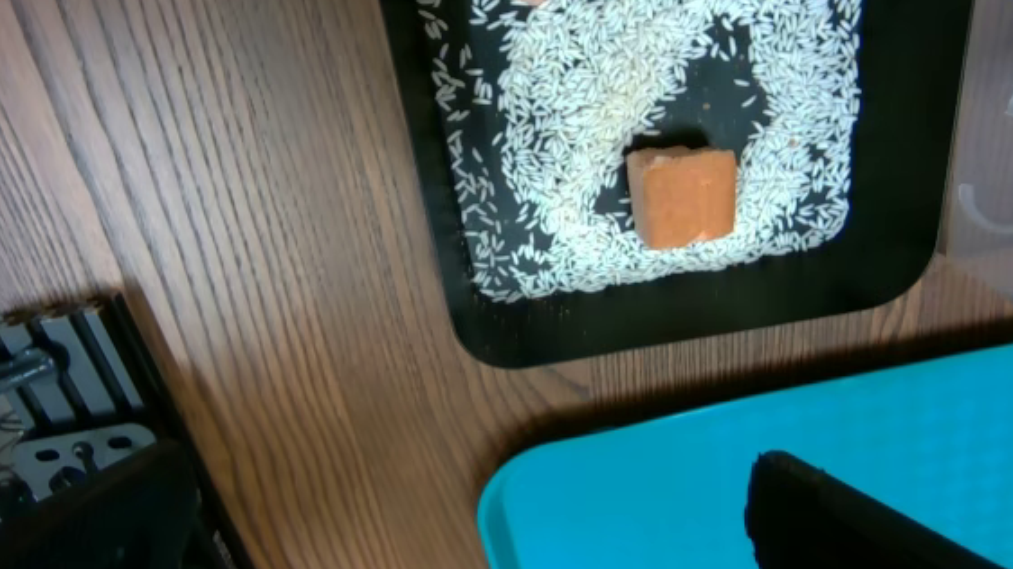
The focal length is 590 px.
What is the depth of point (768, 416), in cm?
30.0
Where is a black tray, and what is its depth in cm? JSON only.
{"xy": [489, 326], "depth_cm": 26.5}
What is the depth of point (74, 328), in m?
0.249
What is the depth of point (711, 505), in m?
0.323
